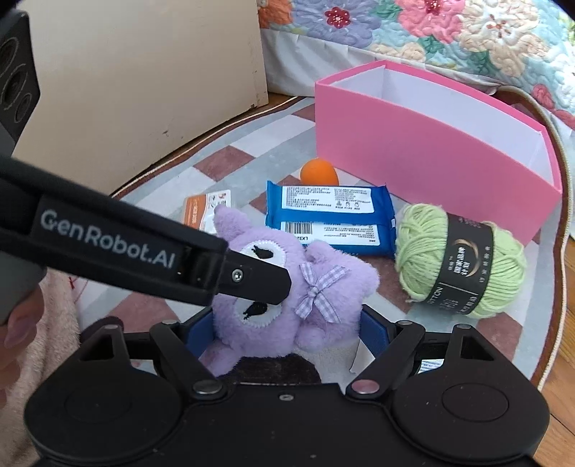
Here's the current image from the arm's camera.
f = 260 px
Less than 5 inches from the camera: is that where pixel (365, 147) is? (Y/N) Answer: N.
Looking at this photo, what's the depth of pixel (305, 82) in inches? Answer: ~18.1 inches.
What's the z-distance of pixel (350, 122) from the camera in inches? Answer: ~10.3 inches.
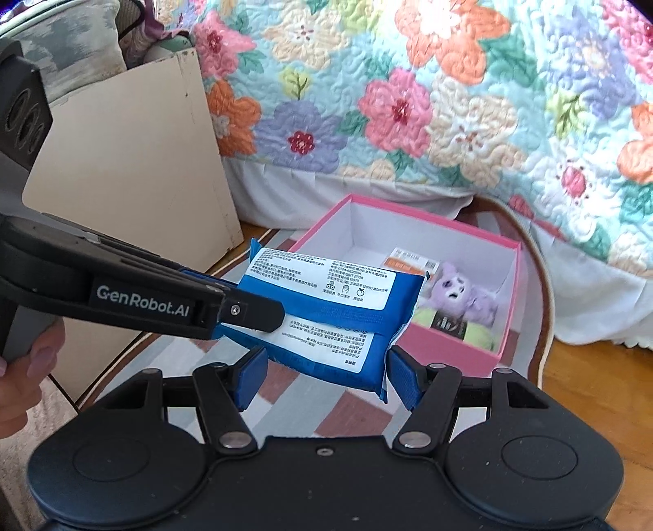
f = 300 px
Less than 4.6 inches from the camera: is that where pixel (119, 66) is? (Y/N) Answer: N.
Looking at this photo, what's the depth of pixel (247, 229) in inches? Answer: ~24.9 inches.
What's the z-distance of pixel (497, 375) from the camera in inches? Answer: ~3.2 inches.
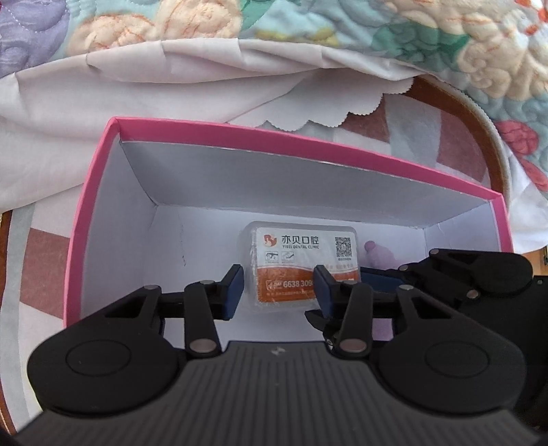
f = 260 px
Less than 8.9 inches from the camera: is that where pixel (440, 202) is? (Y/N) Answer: Y.
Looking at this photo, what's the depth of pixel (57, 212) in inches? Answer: ~6.3 inches.
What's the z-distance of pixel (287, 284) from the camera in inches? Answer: ~6.1 inches.
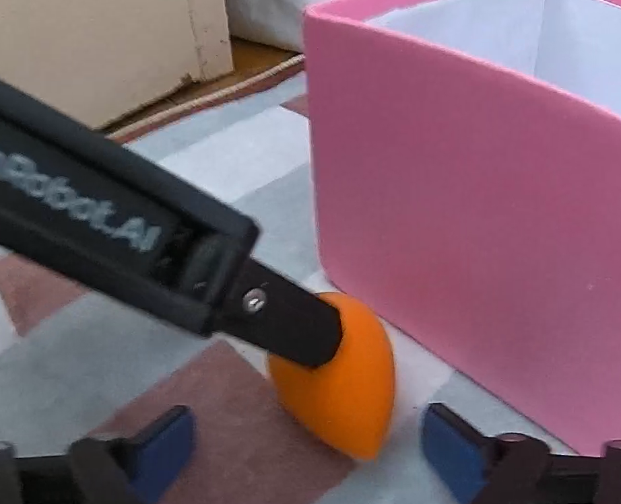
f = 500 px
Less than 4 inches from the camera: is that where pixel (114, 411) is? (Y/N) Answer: N.
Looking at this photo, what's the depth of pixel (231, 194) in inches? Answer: ~10.3 inches.
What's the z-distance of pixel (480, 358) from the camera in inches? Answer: ~6.8 inches.
